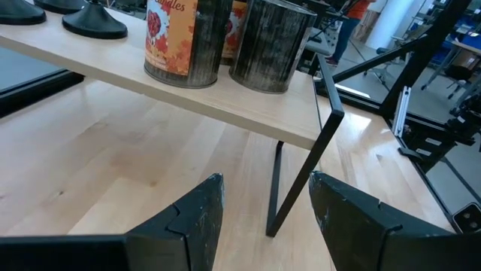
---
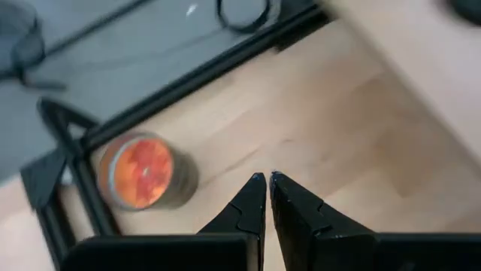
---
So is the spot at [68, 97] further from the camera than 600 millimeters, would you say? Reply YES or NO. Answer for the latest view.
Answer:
YES
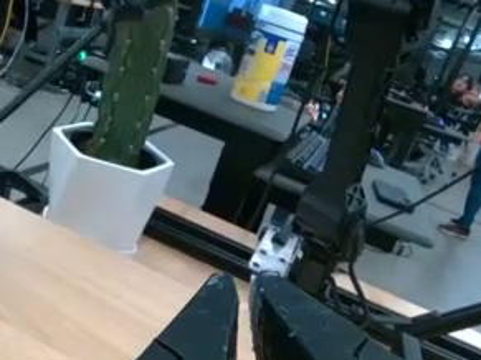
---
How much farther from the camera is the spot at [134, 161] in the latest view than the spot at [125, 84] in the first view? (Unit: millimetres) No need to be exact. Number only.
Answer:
398
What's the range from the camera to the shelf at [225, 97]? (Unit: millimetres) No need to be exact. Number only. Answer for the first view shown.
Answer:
236
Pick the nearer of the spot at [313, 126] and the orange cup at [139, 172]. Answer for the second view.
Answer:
orange cup at [139, 172]
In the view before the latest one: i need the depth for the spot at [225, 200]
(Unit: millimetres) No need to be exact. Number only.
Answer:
295
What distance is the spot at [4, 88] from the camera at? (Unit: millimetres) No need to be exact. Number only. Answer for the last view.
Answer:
4272
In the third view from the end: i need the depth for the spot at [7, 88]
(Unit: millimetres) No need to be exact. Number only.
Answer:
358
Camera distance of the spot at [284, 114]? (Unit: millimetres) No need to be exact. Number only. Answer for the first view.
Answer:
242
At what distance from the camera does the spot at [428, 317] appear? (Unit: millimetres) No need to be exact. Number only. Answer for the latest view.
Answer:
706
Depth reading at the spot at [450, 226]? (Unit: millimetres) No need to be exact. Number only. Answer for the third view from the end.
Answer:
398
